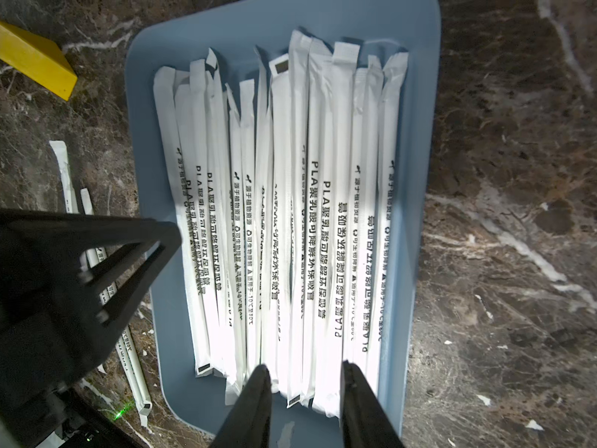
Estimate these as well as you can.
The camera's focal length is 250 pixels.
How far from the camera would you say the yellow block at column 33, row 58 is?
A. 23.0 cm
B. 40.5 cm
A.

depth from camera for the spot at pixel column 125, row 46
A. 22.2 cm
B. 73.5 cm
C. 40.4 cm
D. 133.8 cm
A.

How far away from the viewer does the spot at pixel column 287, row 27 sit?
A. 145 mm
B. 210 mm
A.

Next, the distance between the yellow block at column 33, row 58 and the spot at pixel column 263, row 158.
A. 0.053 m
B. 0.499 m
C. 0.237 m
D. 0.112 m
C.

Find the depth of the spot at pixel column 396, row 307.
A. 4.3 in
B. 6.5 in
B.

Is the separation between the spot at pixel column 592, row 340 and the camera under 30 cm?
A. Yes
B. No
A.

